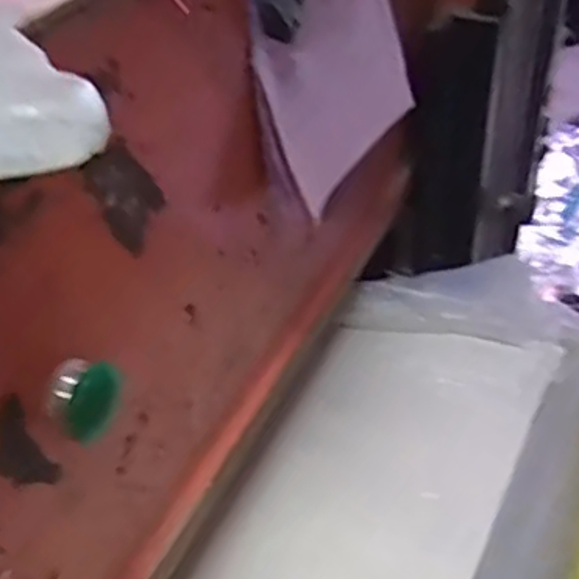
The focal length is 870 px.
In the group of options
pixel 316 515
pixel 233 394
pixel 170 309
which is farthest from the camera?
pixel 316 515

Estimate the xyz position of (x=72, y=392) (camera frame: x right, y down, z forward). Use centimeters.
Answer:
(-10.0, 4.8, 40.0)

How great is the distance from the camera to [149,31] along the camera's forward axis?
408mm

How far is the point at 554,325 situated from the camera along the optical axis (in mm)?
840

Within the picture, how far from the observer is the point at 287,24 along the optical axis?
0.51m

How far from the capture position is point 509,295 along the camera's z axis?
0.85 m

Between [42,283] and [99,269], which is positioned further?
[99,269]

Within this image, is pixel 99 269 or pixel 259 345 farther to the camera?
pixel 259 345

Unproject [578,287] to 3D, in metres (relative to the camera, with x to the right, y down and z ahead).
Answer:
(0.799, -0.002, 2.410)

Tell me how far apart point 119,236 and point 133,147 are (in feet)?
0.14

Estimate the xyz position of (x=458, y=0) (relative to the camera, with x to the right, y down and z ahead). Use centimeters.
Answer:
(17.8, -30.4, 92.7)

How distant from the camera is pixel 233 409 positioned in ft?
1.98

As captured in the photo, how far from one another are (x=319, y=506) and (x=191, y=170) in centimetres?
33.1

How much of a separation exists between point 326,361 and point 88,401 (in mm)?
437

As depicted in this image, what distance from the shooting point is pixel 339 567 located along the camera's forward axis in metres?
0.64

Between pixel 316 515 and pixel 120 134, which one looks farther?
pixel 316 515

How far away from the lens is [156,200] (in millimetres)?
449

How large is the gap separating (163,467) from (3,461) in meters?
0.15

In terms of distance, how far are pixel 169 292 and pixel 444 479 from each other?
1.067 feet

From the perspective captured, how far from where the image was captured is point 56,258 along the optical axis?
1.238ft

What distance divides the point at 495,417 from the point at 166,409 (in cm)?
35.0

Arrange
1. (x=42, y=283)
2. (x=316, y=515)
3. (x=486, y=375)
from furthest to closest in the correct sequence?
(x=486, y=375) > (x=316, y=515) > (x=42, y=283)

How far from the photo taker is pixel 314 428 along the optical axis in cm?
76.0
